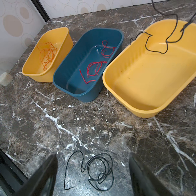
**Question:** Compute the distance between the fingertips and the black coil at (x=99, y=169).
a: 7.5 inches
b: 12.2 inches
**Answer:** a

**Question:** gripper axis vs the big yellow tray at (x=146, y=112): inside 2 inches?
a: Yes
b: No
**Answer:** b

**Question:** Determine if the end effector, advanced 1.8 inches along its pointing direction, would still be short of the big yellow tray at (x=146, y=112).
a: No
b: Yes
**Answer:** b

